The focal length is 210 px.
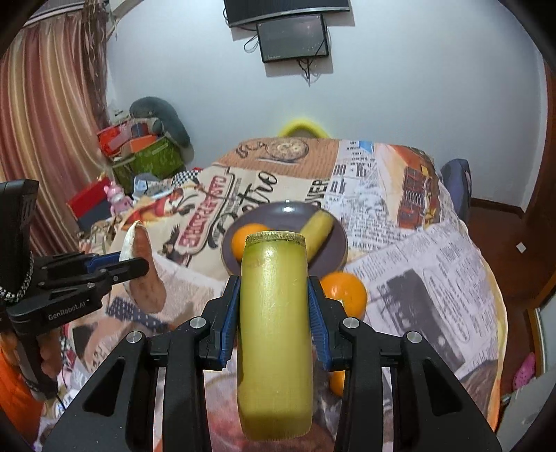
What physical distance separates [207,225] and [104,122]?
6.370ft

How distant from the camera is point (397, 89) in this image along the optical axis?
0.90 m

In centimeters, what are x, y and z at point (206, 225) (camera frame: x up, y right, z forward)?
(1.1, -12.5, 40.0)

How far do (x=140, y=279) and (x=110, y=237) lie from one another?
564mm

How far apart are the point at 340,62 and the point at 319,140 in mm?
763

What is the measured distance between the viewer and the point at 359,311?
20.9cm

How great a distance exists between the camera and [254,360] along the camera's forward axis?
0.08m

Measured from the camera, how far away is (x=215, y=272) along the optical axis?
0.32 meters

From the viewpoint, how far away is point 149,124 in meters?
1.27

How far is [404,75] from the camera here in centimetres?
81.8

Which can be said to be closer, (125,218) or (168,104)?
(125,218)

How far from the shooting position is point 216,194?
19.68 inches

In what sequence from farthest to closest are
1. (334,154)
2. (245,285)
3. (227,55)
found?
(227,55)
(334,154)
(245,285)

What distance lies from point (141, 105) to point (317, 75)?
1288 millimetres

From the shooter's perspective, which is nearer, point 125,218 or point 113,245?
point 113,245

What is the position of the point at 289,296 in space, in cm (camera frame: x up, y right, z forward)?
(-3.0, 0.8, 9.6)

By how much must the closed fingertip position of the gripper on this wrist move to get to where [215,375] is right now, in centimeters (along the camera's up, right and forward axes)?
(-12.4, -6.3, 6.5)

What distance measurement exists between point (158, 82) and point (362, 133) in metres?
1.56

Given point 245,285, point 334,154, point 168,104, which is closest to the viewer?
point 245,285

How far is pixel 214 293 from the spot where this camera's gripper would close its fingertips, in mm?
186

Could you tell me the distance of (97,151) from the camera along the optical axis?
1.20 meters

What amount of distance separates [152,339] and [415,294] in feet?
0.98

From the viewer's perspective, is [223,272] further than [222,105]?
No

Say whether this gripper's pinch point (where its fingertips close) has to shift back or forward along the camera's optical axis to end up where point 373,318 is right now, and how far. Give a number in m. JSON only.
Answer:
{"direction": "forward", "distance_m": 0.102}

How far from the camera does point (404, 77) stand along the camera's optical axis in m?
0.83

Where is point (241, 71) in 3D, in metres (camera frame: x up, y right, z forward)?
(1.016, -0.193, 1.091)

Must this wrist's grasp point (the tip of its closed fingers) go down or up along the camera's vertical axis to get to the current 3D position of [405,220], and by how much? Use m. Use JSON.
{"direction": "up", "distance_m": 0.055}
